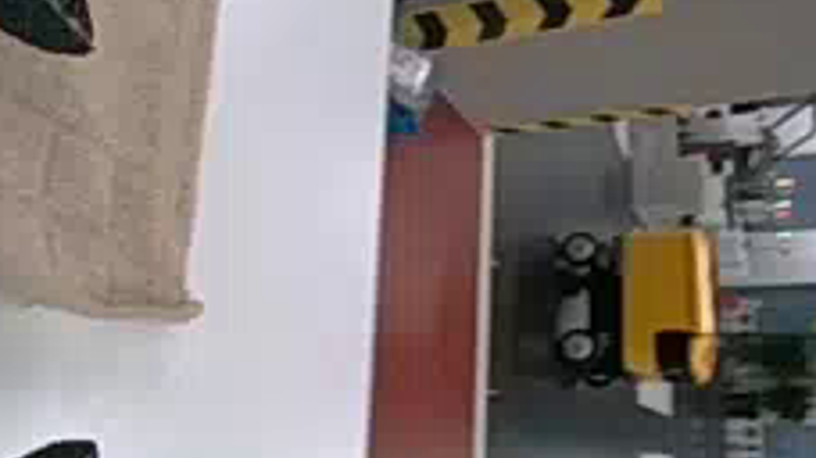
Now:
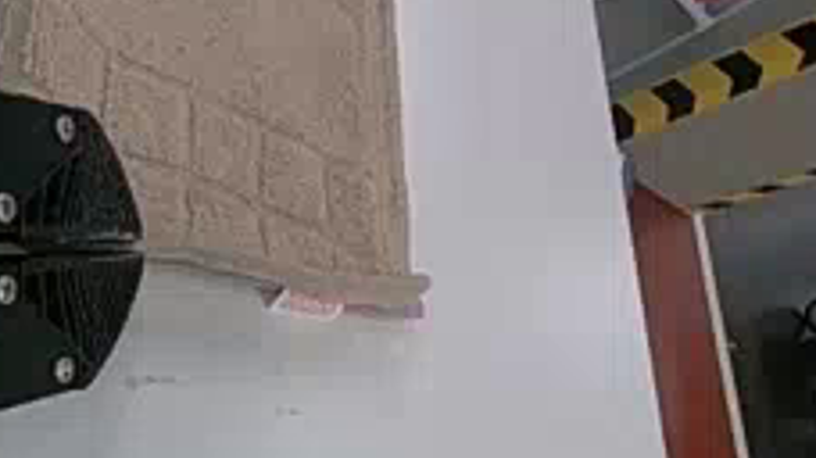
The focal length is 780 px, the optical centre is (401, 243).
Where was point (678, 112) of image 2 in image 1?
[489, 34]
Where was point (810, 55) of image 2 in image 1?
[616, 7]
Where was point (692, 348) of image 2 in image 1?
[458, 260]
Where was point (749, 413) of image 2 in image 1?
[496, 325]
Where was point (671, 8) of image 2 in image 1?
out of view
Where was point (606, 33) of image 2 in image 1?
out of view
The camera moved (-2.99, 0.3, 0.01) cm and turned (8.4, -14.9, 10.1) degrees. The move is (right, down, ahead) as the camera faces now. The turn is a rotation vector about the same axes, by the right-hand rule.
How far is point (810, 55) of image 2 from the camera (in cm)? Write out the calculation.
Same point in image 1: (616, 7)
Lens distortion: small
Corrected for the turn = (616, 7) rotated by (-8.4, 14.9, -10.1) degrees = (802, 55)
Disparity in x = 802 − 810 = -8 px, too small to triangulate
Depth ≈ 201.0 cm
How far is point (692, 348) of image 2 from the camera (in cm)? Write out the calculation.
Same point in image 1: (458, 260)
Lens distortion: small
Corrected for the turn = (458, 260) rotated by (-8.4, 14.9, -10.1) degrees = (685, 350)
Disparity in x = 685 − 692 = -7 px, too small to triangulate
Depth ≈ 265.3 cm
